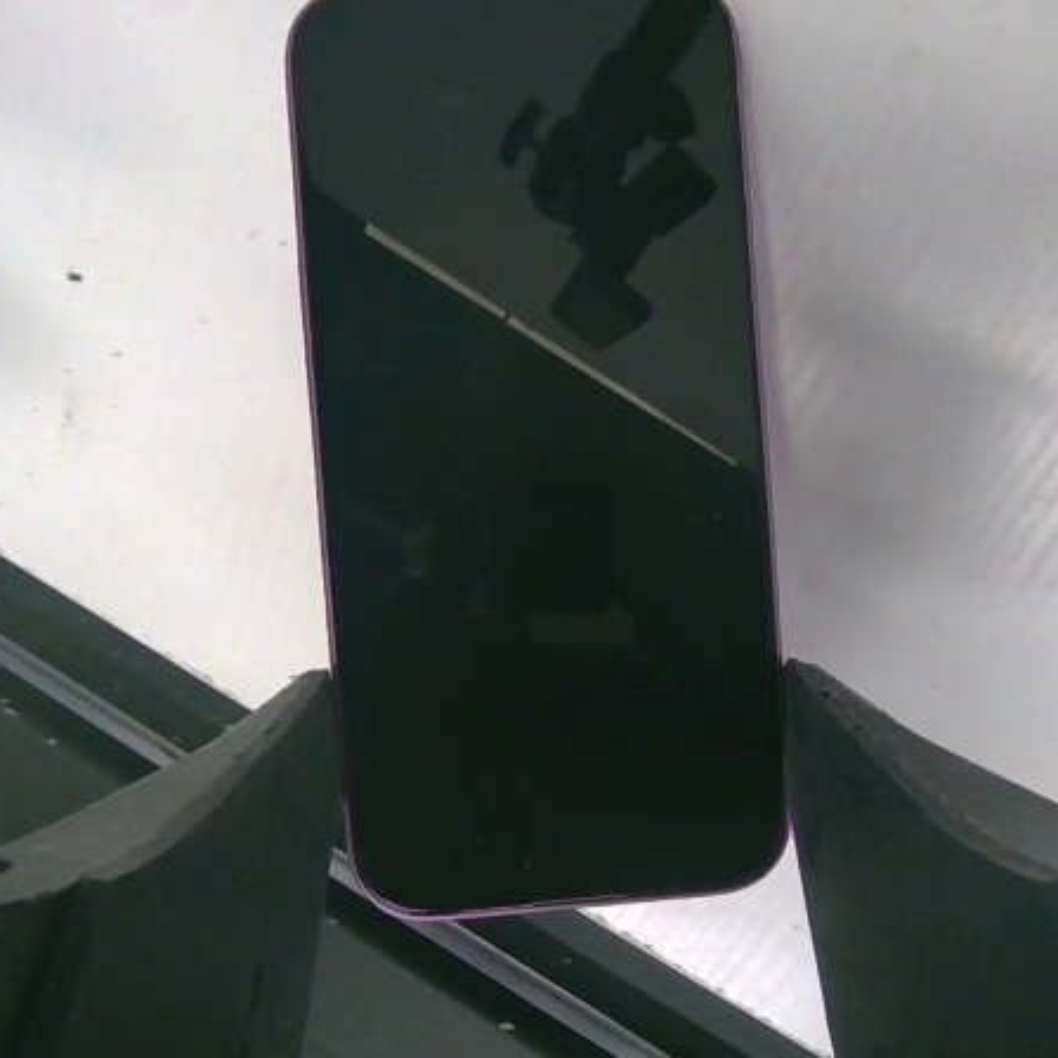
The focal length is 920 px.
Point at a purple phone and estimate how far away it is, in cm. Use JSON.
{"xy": [520, 171], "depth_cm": 14.4}
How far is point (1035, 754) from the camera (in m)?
0.164
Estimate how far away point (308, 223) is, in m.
0.143
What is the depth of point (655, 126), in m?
0.145
